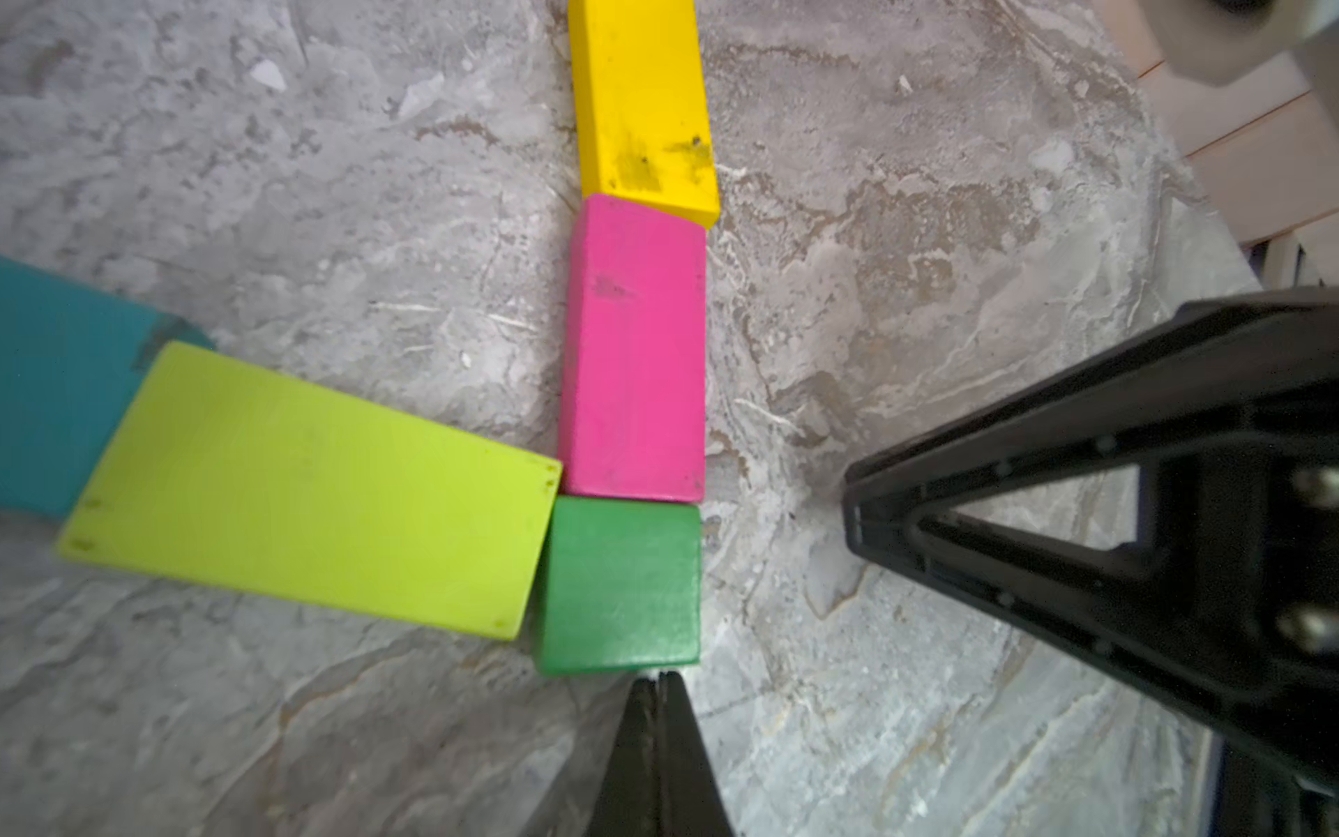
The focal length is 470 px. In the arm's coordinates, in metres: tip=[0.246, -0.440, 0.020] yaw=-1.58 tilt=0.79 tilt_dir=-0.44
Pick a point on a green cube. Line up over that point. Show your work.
Green cube: at (620, 584)
Going straight down, the gripper lands at: (650, 688)
Error right in the picture ≈ -0.012 m
Error up in the picture ≈ 0.021 m
Picture right, in the arm's axes = (cos(yaw), sin(yaw)) = (cos(-1.58), sin(-1.58)) = (-0.009, -1.000)
Picture up, in the arm's axes = (-sin(yaw), cos(yaw)) = (1.000, -0.009)
Move = error right * picture right + error up * picture up = -0.012 * (-0.009, -1.000) + 0.021 * (1.000, -0.009) = (0.021, 0.012) m
Goal = tip + move = (0.246, -0.440) + (0.021, 0.012) = (0.267, -0.428) m
Distance to move = sqrt(0.021^2 + 0.012^2) = 0.024 m
Lined up already (within 0.02 m)? 0.024 >= 0.02, so no
